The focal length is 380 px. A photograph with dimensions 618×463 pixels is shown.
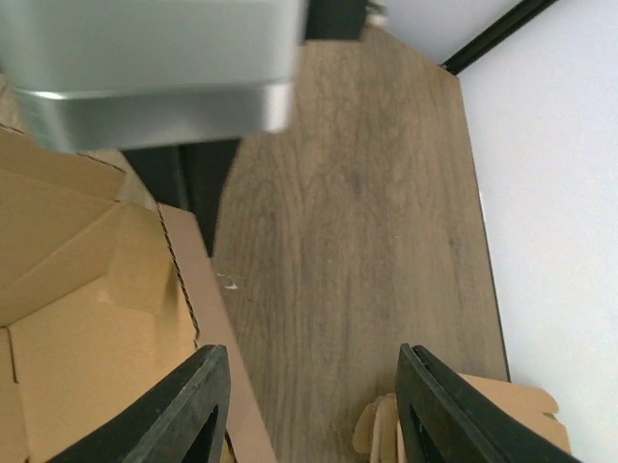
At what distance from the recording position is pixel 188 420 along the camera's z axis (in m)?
0.071

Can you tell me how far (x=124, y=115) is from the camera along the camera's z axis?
2.37 inches

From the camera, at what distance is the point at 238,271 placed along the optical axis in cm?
37.5

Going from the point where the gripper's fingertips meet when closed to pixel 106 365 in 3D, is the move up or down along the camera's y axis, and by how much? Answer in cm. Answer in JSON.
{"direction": "down", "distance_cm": 4.0}

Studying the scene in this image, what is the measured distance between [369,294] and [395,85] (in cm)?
37.5

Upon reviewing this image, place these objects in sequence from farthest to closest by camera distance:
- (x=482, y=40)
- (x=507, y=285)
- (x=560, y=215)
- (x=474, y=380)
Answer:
(x=482, y=40) → (x=507, y=285) → (x=560, y=215) → (x=474, y=380)

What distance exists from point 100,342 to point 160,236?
100mm

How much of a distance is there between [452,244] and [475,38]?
0.478 m

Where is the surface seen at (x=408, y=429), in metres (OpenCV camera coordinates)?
(0.025, 0.048, 0.091)

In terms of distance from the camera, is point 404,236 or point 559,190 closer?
point 404,236

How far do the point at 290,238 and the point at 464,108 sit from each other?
0.561 meters

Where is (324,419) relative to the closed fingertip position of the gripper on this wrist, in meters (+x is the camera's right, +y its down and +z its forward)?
(0.016, 0.154, 0.280)

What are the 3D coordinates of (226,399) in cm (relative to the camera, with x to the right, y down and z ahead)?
(-2.2, 4.6, 10.1)

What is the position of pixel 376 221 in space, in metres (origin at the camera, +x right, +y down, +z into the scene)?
(0.092, -0.013, 0.504)

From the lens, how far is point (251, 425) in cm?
12.4

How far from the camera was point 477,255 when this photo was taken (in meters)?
0.610

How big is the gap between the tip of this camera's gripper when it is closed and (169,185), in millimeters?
77

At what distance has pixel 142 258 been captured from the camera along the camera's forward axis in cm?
14.8

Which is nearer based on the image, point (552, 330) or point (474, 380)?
point (474, 380)

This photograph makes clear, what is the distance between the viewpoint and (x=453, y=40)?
2.559 ft

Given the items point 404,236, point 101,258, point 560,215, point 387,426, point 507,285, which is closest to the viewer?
point 101,258

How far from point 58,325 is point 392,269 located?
0.373 m

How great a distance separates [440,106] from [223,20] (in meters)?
0.719

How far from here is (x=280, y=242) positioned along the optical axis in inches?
16.23

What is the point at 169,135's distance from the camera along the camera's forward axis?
66 mm

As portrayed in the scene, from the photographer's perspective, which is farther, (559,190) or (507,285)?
(507,285)

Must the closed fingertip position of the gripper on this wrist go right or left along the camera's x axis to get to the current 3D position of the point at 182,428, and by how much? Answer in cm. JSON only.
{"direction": "left", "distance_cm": 2.4}
